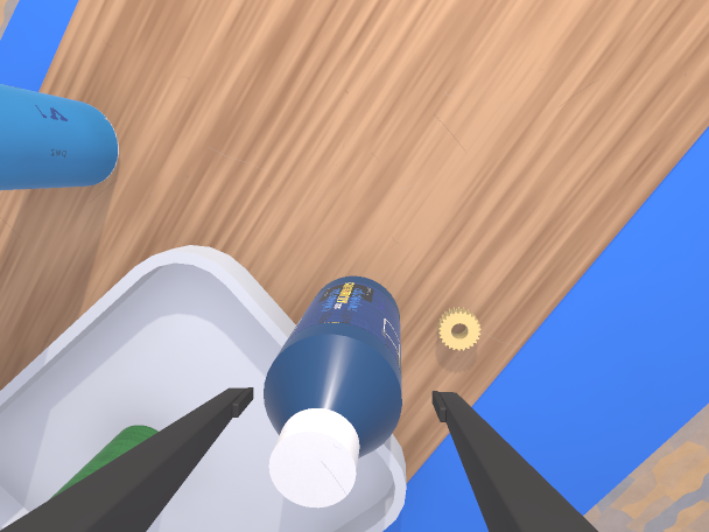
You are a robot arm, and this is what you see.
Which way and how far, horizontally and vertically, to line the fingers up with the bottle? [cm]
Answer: left by 0.3 cm, then up by 0.1 cm
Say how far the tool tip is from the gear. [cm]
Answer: approximately 13.0 cm
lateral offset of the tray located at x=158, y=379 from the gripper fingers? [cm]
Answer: left by 14.4 cm
